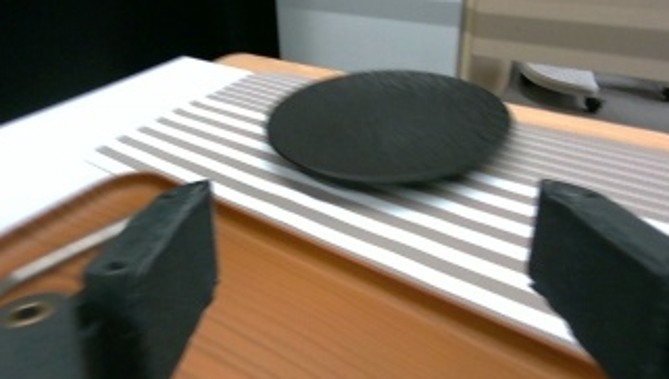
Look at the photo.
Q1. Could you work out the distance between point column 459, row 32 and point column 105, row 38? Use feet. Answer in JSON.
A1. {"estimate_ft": 3.3}

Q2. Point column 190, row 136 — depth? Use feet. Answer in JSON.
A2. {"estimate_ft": 1.4}

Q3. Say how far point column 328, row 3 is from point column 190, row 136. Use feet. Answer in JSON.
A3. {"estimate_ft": 4.3}

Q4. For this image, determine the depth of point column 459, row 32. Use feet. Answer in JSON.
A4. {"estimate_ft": 4.6}

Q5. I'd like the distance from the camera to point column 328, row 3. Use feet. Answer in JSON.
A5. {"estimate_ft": 5.2}

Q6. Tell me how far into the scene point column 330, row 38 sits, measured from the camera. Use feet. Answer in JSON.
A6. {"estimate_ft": 5.4}

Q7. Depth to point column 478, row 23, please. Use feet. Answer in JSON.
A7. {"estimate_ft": 4.5}

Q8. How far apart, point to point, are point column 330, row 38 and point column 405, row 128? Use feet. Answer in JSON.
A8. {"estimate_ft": 4.4}

